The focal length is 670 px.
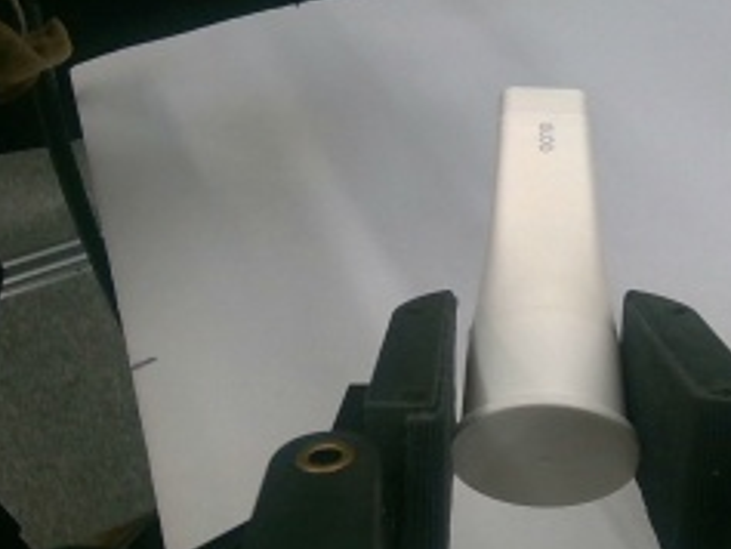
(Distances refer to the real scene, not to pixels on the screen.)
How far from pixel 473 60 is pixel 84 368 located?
36.08 inches

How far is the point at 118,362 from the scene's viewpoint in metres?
1.09

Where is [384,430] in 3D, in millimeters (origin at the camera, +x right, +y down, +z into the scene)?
(2, 17, 73)

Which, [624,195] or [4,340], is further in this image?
[4,340]

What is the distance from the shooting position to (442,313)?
9.6cm

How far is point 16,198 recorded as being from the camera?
52.41 inches

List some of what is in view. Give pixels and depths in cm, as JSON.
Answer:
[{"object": "white tube", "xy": [538, 276], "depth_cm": 9.3}]

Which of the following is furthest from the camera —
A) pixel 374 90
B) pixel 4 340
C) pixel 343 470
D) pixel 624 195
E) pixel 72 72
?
pixel 4 340

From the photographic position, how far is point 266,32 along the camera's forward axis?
380 mm

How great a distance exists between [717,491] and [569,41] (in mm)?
327

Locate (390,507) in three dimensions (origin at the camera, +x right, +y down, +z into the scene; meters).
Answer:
(0.003, 0.026, 0.073)

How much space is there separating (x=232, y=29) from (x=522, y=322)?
0.34 metres

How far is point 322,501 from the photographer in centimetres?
6.3

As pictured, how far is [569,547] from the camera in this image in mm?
189

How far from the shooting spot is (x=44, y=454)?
1.00 m

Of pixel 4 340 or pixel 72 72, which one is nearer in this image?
pixel 72 72

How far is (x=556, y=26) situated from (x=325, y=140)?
14.8 centimetres

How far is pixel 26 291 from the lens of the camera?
1.20m
